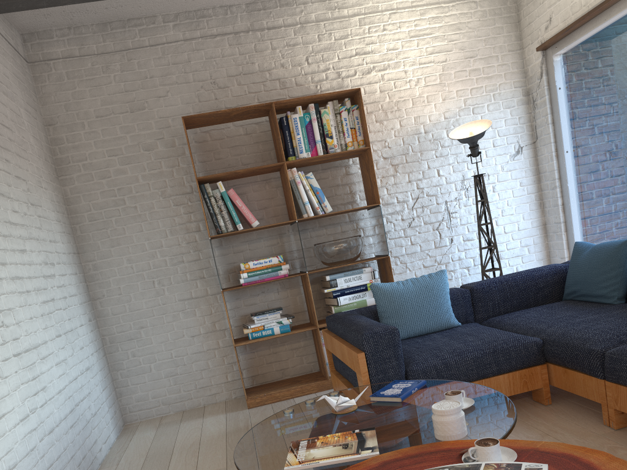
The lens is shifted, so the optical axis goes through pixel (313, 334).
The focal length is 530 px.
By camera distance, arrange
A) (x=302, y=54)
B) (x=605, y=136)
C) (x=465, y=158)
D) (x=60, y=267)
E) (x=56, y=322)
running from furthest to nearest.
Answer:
(x=465, y=158) > (x=302, y=54) > (x=605, y=136) > (x=60, y=267) > (x=56, y=322)

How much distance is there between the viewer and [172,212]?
4.22 m

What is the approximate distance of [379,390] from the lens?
239cm

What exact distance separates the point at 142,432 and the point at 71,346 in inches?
36.9

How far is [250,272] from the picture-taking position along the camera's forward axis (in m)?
4.04

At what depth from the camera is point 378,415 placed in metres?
2.14

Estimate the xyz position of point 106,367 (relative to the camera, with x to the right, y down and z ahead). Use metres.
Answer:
(-1.63, 0.26, 4.20)

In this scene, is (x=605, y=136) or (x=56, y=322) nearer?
(x=56, y=322)

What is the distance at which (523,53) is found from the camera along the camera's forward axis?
452 cm

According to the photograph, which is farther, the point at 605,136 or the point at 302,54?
the point at 302,54

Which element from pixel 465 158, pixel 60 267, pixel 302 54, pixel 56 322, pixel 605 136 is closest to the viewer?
pixel 56 322

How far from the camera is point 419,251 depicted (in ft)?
15.1

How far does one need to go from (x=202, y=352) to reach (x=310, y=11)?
2837mm

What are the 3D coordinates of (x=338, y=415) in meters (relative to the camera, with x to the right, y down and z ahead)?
(0.11, 0.34, 2.23)

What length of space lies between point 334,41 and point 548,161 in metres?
2.04

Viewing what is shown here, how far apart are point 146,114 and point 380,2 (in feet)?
6.79

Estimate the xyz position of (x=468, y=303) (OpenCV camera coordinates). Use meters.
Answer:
(1.06, -0.21, 3.65)

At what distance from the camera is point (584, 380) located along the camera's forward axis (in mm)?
2662

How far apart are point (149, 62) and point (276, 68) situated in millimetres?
965

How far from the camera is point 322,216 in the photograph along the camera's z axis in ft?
13.5

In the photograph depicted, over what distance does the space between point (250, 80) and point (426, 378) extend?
2831mm

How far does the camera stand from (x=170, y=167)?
4.18 m

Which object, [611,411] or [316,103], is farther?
[316,103]
